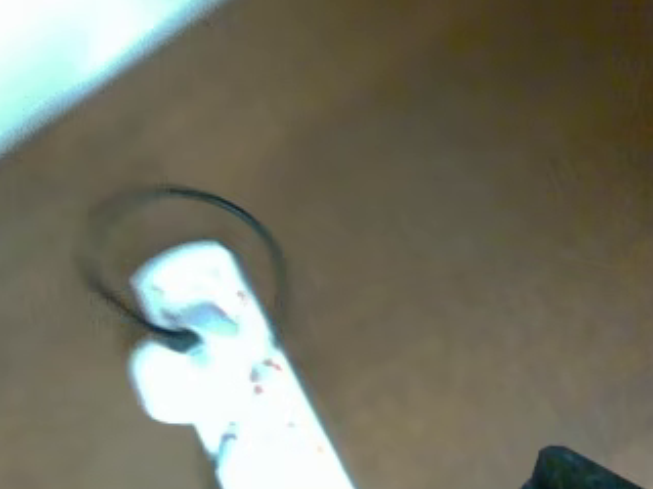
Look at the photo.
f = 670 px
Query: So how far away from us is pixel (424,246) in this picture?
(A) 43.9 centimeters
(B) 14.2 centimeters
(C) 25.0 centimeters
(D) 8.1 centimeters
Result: A
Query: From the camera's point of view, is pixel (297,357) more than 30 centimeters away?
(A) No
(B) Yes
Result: B
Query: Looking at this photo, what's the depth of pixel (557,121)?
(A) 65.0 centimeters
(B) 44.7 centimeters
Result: B
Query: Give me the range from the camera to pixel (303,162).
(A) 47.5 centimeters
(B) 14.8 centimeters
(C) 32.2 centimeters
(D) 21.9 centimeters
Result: A
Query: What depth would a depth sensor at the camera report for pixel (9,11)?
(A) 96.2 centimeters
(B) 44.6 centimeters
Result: B
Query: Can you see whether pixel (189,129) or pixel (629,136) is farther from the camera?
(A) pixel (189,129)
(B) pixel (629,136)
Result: A
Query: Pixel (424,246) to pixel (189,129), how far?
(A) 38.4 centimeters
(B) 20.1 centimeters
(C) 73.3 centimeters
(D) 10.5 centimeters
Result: B
